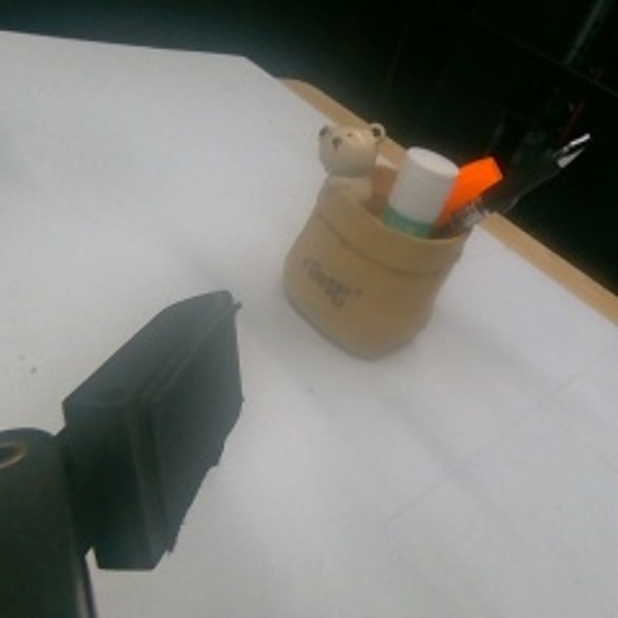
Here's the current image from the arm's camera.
Compute the real length of the white-capped glue stick at pixel 428,173. -> 1.5 in
Does the white-capped glue stick at pixel 428,173 have a width larger than 2 in? Write 1 for yes and 0 for no. -> 0
how far apart the white-capped glue stick at pixel 428,173 and the tan pouch-shaped holder at pixel 364,274 -> 2.2 in
